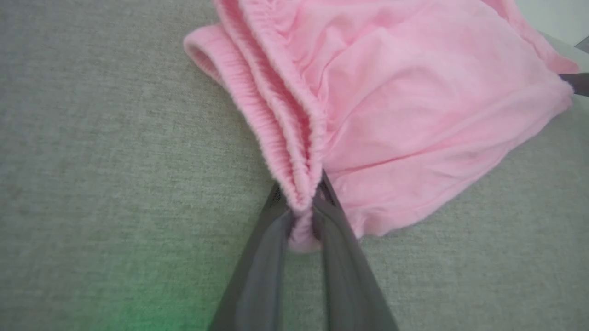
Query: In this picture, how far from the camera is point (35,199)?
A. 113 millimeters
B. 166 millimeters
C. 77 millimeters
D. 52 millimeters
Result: C
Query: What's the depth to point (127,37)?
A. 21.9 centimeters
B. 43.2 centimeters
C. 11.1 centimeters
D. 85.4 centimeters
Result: C
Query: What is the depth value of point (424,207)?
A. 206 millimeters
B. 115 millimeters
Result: B
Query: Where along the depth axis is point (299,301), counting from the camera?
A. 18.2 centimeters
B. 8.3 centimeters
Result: B
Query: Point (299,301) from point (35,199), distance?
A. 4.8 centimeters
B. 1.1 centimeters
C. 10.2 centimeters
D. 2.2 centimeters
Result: C
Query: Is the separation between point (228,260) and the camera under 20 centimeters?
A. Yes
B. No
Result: A
